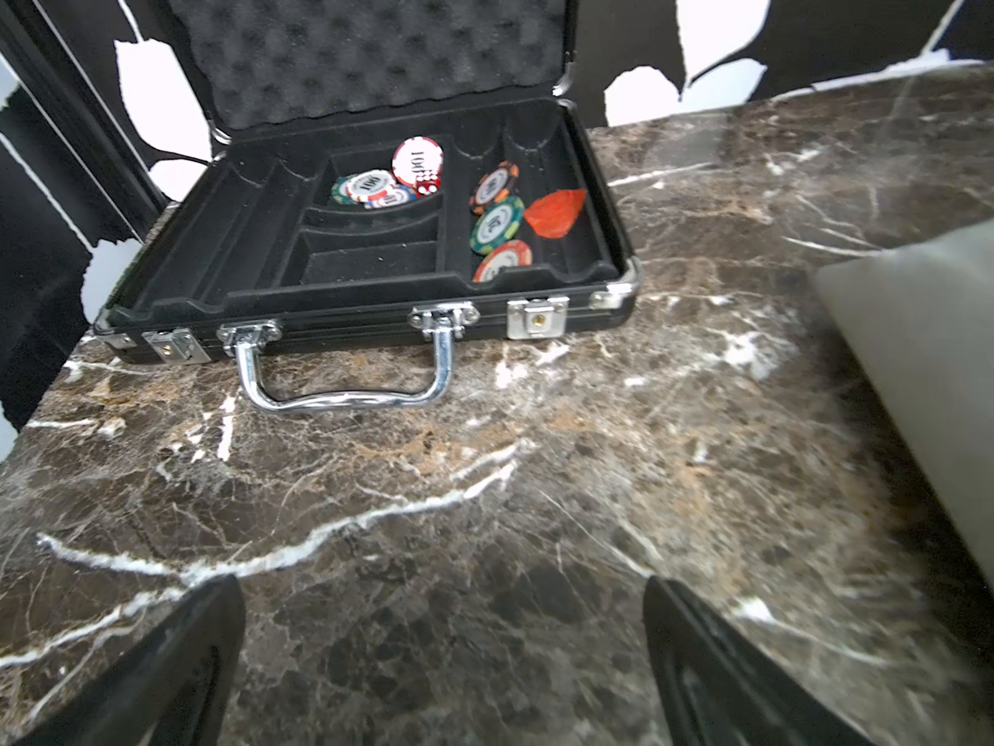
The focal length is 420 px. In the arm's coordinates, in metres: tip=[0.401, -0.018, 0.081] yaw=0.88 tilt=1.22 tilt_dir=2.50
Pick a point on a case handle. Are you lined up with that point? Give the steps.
Case handle: pixel (345, 400)
Where the gripper would land if lowered straight down: (467, 658)
Gap right in the picture ~ -0.056 m
Gap up in the picture ~ 0.102 m
Picture right, in the arm's axes = (cos(yaw), sin(yaw)) = (cos(0.88), sin(0.88)) = (0.637, 0.771)
Picture up, in the arm's axes = (-sin(yaw), cos(yaw)) = (-0.771, 0.637)
Move = gap right * picture right + gap up * picture up = -0.056 * (0.637, 0.771) + 0.102 * (-0.771, 0.637) = (-0.114, 0.022) m
Target = tip + move = (0.401, -0.018) + (-0.114, 0.022) = (0.287, 0.004) m
Length of the move = sqrt((-0.114)**2 + 0.022**2) = 0.116 m
Lined up (within 0.02 m)? 0.116 >= 0.02, so no
